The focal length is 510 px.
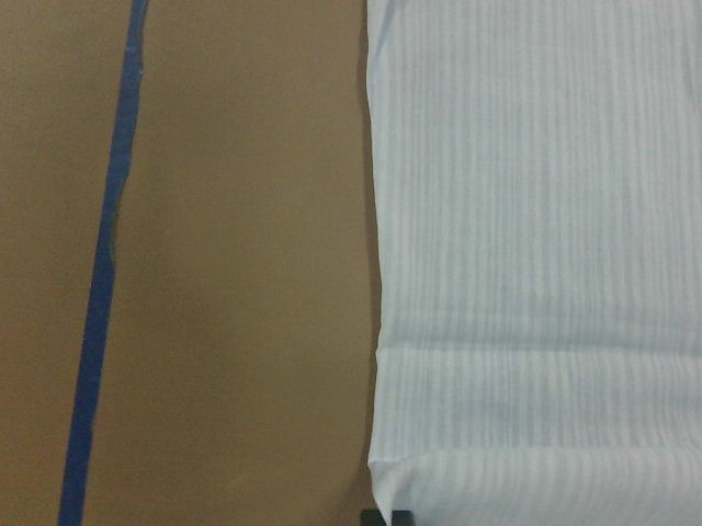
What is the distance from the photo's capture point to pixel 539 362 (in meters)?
0.206

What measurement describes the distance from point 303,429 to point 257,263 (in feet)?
0.232

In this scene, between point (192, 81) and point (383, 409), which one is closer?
point (383, 409)

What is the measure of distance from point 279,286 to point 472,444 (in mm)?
100

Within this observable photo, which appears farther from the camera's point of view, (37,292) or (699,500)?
(37,292)

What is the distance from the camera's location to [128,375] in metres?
0.211

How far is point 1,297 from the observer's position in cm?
21.7

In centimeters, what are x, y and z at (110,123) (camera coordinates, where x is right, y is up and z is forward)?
(-10.7, 6.4, 22.7)

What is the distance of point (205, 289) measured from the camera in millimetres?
215

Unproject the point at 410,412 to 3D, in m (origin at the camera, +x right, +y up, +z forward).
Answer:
(0.024, -0.059, 0.204)

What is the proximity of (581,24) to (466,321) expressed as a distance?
0.142 m

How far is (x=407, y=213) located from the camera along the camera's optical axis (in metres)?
0.216

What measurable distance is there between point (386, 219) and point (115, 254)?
0.117 m

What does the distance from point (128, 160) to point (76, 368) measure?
9.2cm

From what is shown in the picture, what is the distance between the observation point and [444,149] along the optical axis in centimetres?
21.9

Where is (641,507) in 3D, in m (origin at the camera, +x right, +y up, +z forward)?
(0.108, -0.090, 0.189)

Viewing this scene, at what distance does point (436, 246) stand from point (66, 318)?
15.9cm

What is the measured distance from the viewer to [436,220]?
21.5 centimetres

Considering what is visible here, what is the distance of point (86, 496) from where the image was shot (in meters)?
0.205

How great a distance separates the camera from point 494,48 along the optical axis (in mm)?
225
